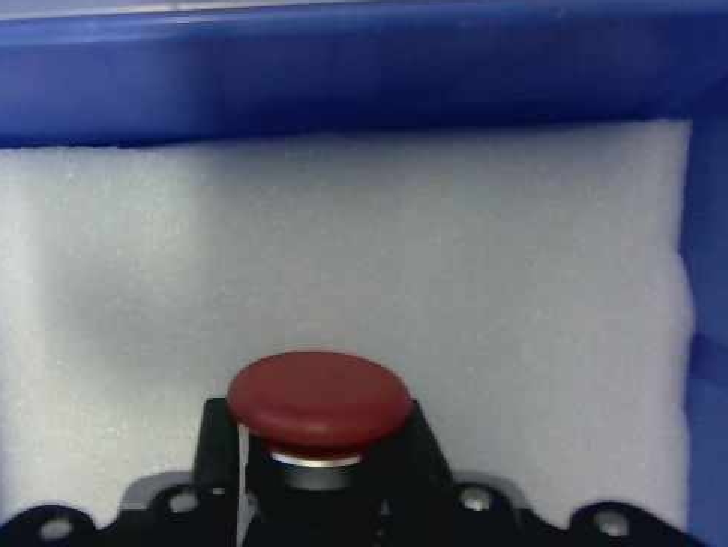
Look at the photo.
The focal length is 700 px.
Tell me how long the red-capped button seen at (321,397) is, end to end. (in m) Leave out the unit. 0.035
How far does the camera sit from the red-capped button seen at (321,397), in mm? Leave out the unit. 130
